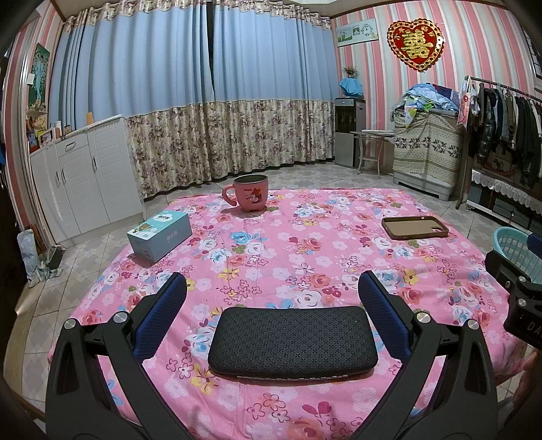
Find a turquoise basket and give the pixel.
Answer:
[515, 250]

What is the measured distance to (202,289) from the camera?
25.4 cm

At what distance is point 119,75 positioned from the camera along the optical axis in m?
1.327

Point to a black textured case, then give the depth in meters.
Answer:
(292,338), 0.164 meters

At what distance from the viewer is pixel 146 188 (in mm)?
1970

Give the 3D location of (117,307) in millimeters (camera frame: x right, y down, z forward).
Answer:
(-207, 124, 205)

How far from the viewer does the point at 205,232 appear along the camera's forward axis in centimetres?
39.8

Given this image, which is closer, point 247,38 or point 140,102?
point 140,102

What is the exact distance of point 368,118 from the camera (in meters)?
2.557

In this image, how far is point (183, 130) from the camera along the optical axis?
6.645ft

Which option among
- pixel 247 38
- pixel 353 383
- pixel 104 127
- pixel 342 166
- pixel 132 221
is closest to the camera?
pixel 353 383

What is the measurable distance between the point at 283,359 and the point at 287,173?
2.530 m

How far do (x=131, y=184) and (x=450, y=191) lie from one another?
2.988 metres

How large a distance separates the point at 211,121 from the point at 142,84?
927 millimetres

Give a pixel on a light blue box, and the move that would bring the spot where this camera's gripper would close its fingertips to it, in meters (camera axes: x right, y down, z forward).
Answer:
(159,235), offset (-0.185, -0.002, 0.180)

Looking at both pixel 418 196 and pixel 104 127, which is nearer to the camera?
pixel 104 127

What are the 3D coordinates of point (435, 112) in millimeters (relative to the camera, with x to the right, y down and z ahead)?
(1592, -994, 1372)

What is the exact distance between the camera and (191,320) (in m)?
0.205

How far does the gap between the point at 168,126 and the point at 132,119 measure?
430 mm

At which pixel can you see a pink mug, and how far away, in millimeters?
(249,197), 447 millimeters

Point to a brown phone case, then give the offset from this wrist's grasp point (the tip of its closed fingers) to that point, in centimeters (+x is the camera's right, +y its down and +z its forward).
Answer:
[415, 227], offset (29.0, -0.9, 22.0)

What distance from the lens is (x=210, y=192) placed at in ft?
6.897

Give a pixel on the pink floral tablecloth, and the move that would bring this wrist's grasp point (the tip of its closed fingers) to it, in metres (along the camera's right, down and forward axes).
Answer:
(305, 250), offset (0.054, 0.021, 0.194)
